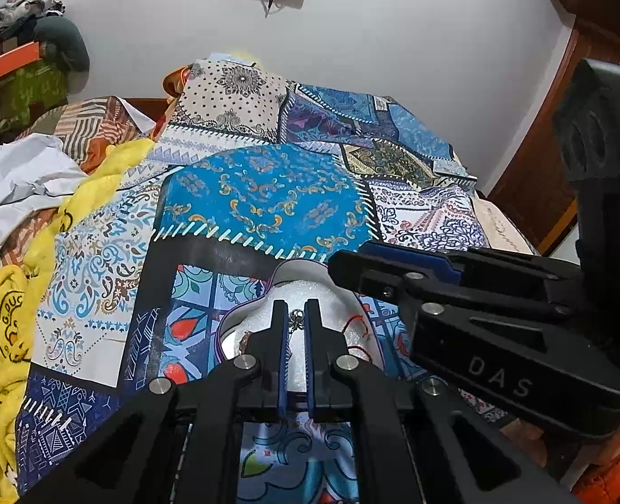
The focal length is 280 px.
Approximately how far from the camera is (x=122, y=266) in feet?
0.619

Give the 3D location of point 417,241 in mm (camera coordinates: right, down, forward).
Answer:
(114, -10, 278)

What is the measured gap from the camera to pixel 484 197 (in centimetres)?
203.1

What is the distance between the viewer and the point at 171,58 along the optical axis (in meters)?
0.997

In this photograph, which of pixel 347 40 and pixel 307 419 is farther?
pixel 347 40

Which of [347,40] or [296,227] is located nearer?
[296,227]

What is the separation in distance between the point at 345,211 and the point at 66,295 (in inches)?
11.21

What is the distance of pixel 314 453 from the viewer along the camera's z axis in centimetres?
12.8

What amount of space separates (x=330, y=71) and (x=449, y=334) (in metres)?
1.510

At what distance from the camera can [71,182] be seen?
403mm

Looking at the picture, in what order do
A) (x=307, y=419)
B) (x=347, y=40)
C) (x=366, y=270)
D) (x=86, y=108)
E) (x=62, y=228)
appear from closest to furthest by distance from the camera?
(x=366, y=270), (x=307, y=419), (x=62, y=228), (x=86, y=108), (x=347, y=40)

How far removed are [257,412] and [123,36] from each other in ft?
5.320

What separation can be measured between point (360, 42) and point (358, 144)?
108.7 cm

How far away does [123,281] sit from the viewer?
183 mm

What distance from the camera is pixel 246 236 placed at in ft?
0.735

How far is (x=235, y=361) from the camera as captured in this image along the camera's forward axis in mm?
79

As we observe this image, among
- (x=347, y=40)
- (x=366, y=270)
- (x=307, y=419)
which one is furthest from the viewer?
(x=347, y=40)

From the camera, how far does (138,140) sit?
1.320ft

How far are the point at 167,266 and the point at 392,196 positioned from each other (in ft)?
0.892

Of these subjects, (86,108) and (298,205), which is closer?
(298,205)

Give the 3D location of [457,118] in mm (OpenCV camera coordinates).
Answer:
(998, -879, 1500)

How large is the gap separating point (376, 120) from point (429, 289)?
29.44 inches

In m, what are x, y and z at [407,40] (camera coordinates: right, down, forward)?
(0.544, -1.132, 1.095)
